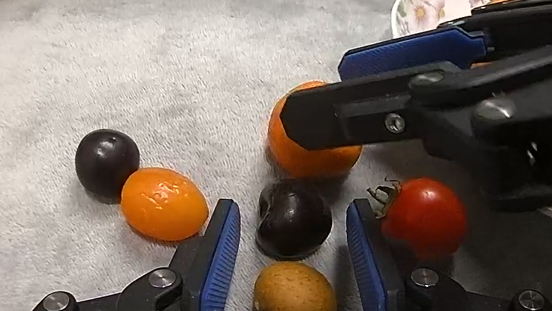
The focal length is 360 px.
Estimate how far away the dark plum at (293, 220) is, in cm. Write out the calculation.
Actual size ≈ 2.5 cm
Edges: (259, 217), (332, 224)
Apparent size = √((332 − 259)² + (224 − 217)²) = 73 px
Depth = focal length × actual size / apparent size = 360 × 2.5 / 73 = 12.3 cm
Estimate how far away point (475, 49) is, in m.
0.12
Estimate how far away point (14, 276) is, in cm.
8.7
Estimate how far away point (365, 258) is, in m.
0.09
